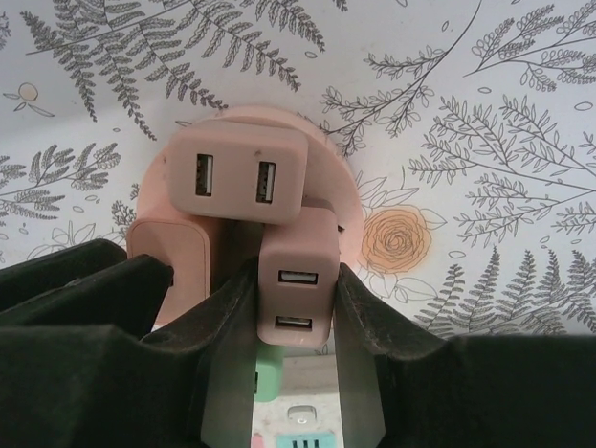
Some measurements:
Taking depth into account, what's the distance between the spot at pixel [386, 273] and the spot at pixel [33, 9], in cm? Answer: About 21cm apart.
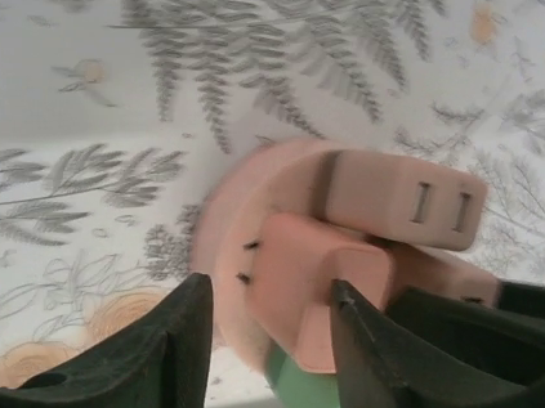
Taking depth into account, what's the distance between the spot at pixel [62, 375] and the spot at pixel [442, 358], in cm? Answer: About 6cm apart.
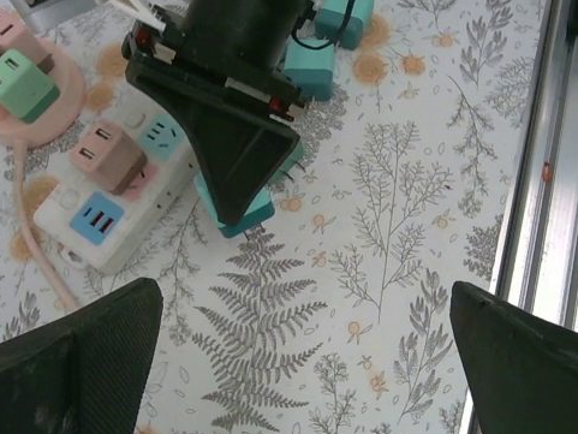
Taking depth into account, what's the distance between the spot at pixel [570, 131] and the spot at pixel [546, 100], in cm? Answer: About 3cm apart.
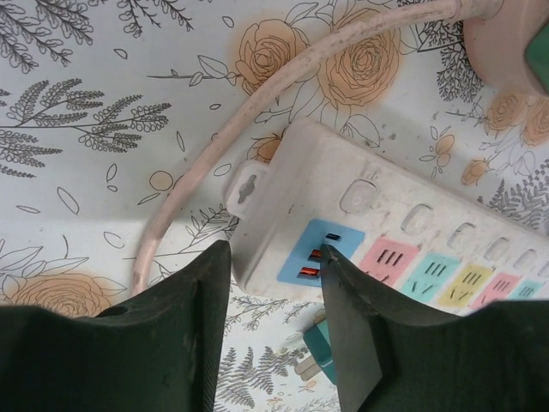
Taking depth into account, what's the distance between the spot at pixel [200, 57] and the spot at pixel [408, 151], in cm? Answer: About 12cm apart.
